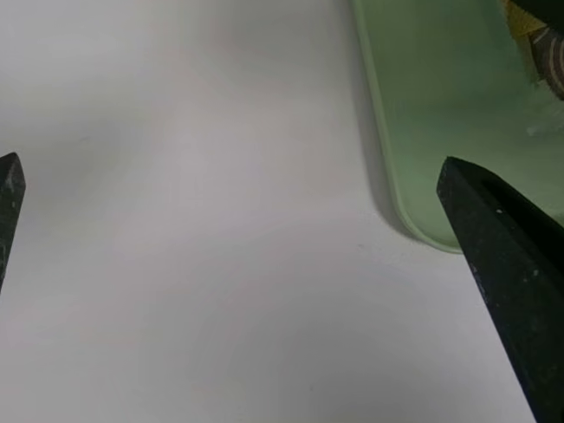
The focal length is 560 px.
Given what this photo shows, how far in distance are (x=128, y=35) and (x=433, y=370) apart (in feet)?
0.757

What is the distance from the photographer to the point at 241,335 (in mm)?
288

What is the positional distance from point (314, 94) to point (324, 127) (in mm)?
17

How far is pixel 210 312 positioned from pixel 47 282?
85mm

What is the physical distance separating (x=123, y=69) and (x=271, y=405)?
0.187m

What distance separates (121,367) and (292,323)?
0.296ft

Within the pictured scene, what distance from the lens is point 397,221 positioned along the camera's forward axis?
0.974 feet

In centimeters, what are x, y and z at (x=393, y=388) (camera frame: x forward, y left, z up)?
(30.0, -5.5, -9.0)

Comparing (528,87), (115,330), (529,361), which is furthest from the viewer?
(528,87)

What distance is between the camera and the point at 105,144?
0.274m

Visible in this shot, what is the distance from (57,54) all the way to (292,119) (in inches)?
4.90

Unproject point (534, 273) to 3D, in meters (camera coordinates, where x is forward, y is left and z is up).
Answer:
(0.097, -0.040, -0.010)

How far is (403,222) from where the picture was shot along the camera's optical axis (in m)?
0.295

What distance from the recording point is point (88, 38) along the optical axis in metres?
0.271

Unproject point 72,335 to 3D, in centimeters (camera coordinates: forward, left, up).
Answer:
(27.6, 10.8, -6.4)

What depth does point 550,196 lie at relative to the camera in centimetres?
30.6

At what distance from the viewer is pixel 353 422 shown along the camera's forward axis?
0.298 m

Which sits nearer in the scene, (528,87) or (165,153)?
(165,153)

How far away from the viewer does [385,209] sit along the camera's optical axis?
0.970 feet

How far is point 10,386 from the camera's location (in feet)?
0.892

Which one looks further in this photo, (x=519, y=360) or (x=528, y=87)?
(x=528, y=87)

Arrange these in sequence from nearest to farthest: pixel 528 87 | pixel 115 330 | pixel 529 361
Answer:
pixel 529 361
pixel 115 330
pixel 528 87
